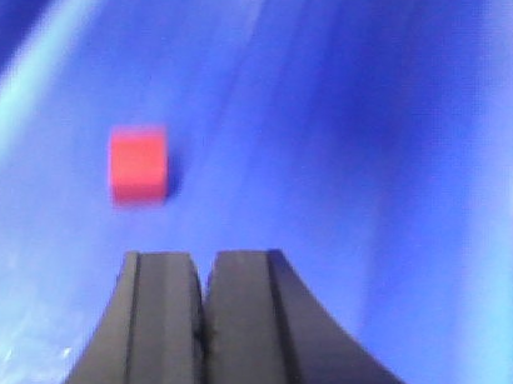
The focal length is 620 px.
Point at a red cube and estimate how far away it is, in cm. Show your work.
Location: (139, 149)
Edges: (138, 129), (138, 202)
Size in the image = 202 − 129 = 73 px
Actual size ≈ 4.8 cm
Distance from the camera = focal length × actual size / size in the image = 620 × 4.8 / 73 = 40.8 cm
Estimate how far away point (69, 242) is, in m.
0.395
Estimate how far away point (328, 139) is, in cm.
45.2
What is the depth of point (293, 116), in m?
0.462
